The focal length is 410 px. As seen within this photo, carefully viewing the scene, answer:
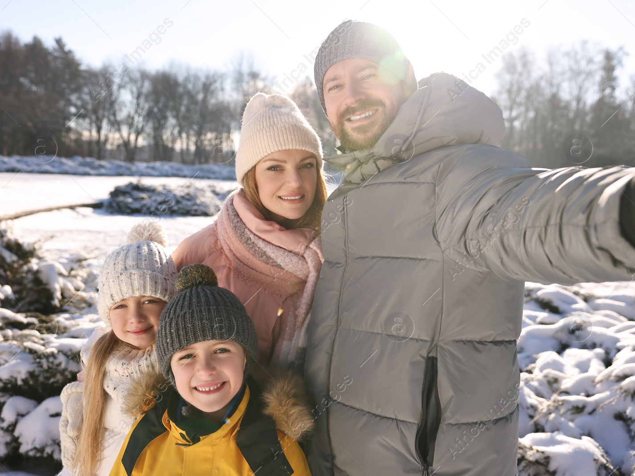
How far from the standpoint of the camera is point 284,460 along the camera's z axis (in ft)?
4.69

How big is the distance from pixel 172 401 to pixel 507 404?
122 centimetres

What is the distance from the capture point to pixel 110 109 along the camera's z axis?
2265cm

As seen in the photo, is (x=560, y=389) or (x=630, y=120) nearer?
(x=560, y=389)

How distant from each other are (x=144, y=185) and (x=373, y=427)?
9.19 m

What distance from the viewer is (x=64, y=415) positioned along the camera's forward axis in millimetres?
1941

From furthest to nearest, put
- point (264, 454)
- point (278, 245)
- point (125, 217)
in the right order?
point (125, 217) > point (278, 245) > point (264, 454)

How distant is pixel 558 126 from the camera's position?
1673 centimetres

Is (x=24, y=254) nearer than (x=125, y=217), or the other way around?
(x=24, y=254)

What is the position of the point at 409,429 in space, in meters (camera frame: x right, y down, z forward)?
(0.29, 0.61, 1.33)

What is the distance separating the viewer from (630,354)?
2953 mm

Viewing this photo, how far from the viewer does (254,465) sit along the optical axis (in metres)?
1.41

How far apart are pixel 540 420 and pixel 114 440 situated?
2.44 m

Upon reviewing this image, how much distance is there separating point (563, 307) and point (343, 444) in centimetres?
328

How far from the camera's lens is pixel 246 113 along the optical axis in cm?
219

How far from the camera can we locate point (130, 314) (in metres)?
1.85

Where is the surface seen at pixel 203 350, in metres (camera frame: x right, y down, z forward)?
(-0.42, 0.41, 1.51)

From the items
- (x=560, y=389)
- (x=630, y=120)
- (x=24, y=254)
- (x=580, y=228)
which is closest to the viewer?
(x=580, y=228)

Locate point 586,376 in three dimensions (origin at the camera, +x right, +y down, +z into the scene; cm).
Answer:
(184, 95, 285)

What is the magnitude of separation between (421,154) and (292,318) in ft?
3.00

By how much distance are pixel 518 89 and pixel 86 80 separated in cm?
2314

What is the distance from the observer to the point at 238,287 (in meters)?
1.90

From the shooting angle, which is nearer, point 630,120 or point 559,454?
point 559,454
